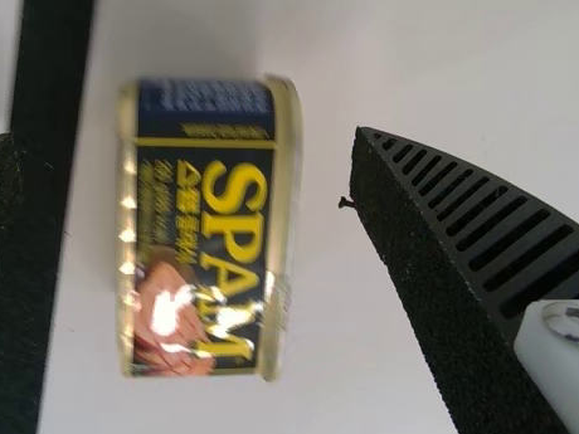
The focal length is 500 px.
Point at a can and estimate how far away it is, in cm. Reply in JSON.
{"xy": [210, 147], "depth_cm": 12.6}
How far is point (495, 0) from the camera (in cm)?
19.2
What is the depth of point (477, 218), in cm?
8.2
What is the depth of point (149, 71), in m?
0.175
